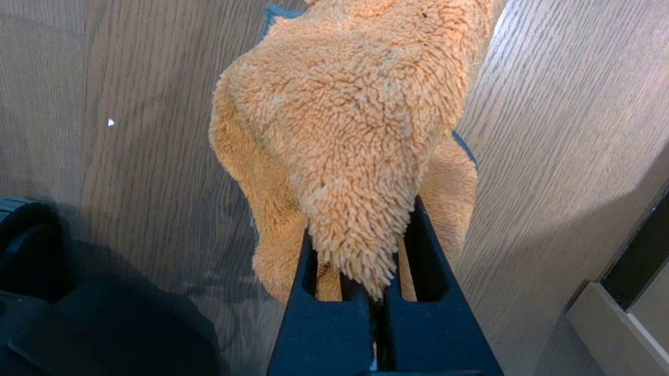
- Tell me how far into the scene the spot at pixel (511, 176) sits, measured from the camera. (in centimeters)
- 46 cm.
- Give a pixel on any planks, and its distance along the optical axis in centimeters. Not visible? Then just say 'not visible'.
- (559, 112), 43 cm
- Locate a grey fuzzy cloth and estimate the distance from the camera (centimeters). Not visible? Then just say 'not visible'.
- not visible
